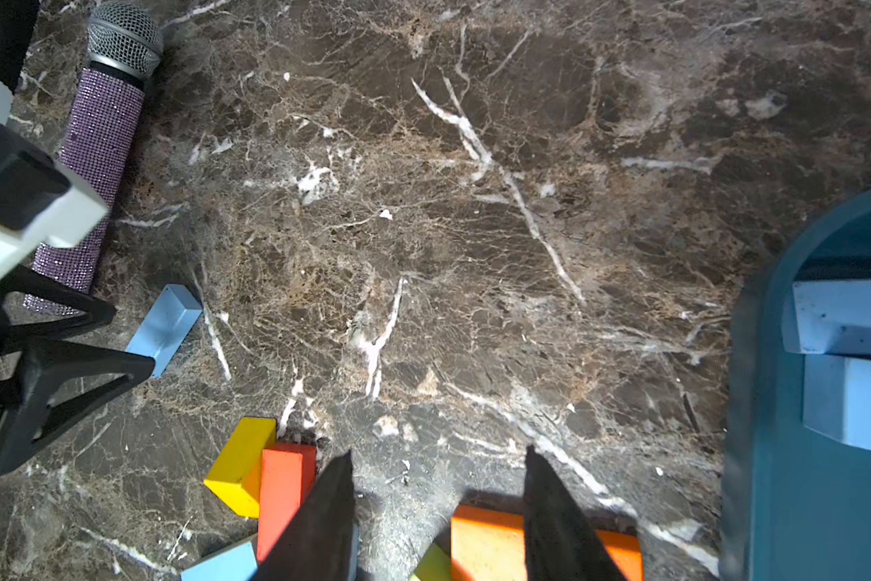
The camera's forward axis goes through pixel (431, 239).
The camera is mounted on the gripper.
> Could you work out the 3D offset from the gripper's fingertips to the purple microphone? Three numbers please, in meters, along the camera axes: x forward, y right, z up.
(0.208, -0.239, 0.203)
